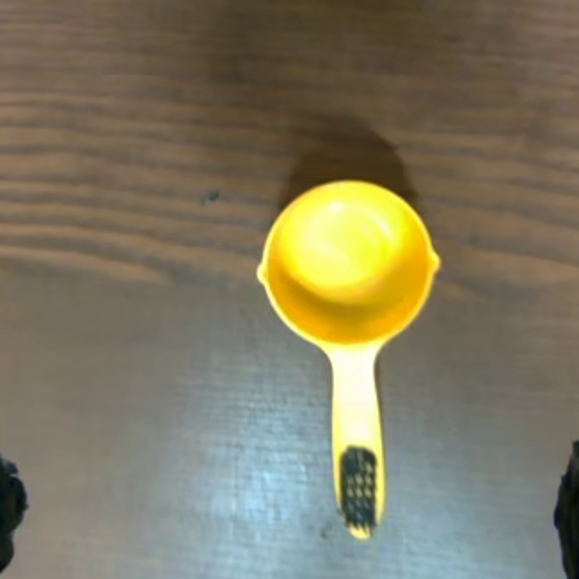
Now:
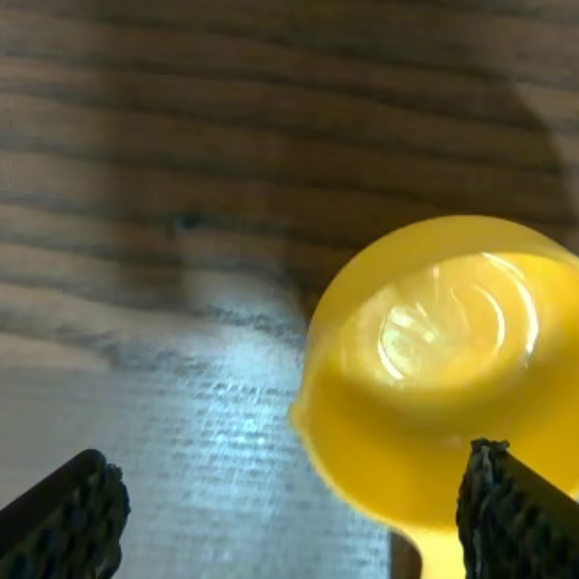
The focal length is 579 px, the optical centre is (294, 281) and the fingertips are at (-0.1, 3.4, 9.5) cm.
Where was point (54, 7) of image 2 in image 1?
[153, 96]
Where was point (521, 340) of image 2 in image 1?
[384, 257]
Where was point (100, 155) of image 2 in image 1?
[172, 165]
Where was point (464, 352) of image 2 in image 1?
[356, 266]
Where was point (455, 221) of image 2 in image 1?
[342, 184]
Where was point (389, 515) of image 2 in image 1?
[314, 337]
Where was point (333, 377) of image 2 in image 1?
[284, 274]
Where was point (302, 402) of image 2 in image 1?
[266, 268]
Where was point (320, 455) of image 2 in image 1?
[275, 298]
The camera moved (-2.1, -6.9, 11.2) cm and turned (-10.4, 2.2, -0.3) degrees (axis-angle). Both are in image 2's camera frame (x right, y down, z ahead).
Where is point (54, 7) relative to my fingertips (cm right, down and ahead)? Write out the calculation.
In image 1: (153, 96)
Lens distortion: small
With the camera's turn undone = (153, 96) rotated by (10.4, -2.2, 0.3) degrees = (118, -32)
Shift in x = 118 − 54 = 64 px
Pixels from centre = 118 − 294 = -176 px
Depth = (focal length × move right − pixels from centre × move ahead) ÷ shift = (579 × (-2.1) − (-176) × 11.2) ÷ 64 = (-1215.9 − (-1971.2)) ÷ 64 = 755.3 ÷ 64 = 11.8 cm
Right of the camera = (x − centre x) × depth ÷ focal length = (54 − 294) × 11.8 ÷ 579 = -4.9 cm
Down from the camera = (y − centre y) × depth ÷ focal length = (7 − 281) × 11.8 ÷ 579 = -5.6 cm
From the fingertips = (right, down, depth) − fingertips = (-4.9, -5.6, 11.8) − (-0.1, 3.4, 9.5) = (-4.8, -9.0, 2.3) cm
Between the fingers? no
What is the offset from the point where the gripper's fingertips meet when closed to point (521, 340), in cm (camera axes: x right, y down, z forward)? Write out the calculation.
In image 1: (384, 257)
Lens distortion: small
With the camera's turn undone = (384, 257) rotated by (10.4, -2.2, 0.3) degrees = (364, 151)
Shift in y = 151 − 340 = -189 px
Pixels from centre = 151 − 281 = -130 px
Depth = (focal length × move down − pixels from centre × move ahead) ÷ shift = (579 × (-6.9) − (-130) × 11.2) ÷ (-189) = (-3995.1 − (-1456)) ÷ (-189) = -2539.1 ÷ (-189) = 13.4 cm
Right of the camera = (x − centre x) × depth ÷ focal length = (521 − 294) × 13.4 ÷ 579 = 5.3 cm
Down from the camera = (y − centre y) × depth ÷ focal length = (340 − 281) × 13.4 ÷ 579 = 1.4 cm
From the fingertips = (right, down, depth) − fingertips = (5.3, 1.4, 13.4) − (-0.1, 3.4, 9.5) = (5.4, -2.0, 3.9) cm
Between the fingers? no
